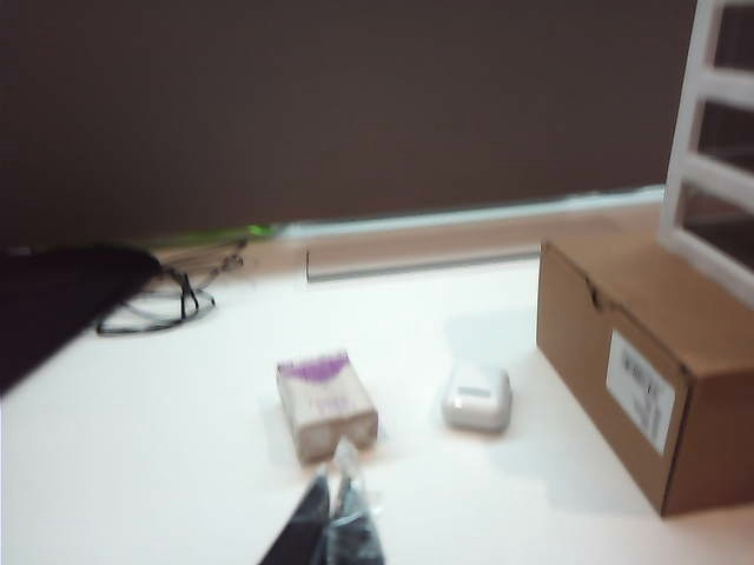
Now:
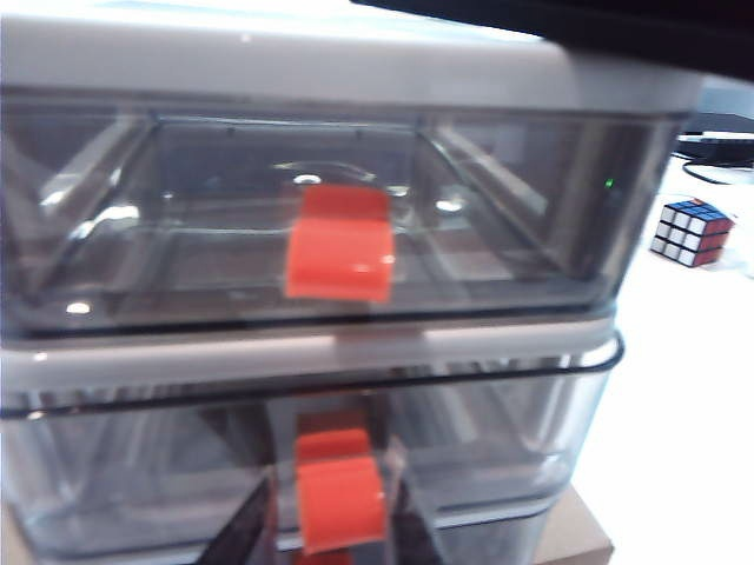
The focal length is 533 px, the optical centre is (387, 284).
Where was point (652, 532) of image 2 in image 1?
out of view
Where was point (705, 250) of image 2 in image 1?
out of view
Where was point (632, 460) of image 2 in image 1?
out of view
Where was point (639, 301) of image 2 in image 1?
out of view
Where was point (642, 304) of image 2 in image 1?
out of view
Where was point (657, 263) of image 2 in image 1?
out of view
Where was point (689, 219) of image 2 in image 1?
out of view
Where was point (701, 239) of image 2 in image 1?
out of view
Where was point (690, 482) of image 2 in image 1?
out of view
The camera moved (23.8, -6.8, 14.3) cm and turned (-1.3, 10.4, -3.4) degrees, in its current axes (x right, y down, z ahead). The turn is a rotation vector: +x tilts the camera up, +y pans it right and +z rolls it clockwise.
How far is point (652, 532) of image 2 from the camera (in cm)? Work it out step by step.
In image 1: out of view, so can't triangulate
Estimated depth: about 30.8 cm
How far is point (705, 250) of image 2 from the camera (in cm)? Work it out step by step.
In image 1: out of view, so can't triangulate
Estimated depth: about 60.7 cm
